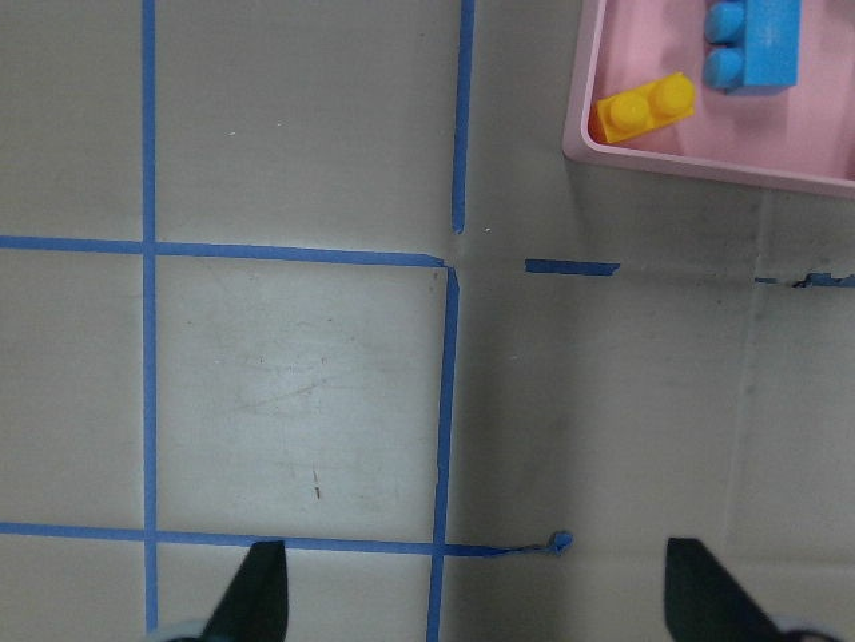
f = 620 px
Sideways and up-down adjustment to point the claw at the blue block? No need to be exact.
right 21 cm and up 21 cm
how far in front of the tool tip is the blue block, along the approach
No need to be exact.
roughly 30 cm
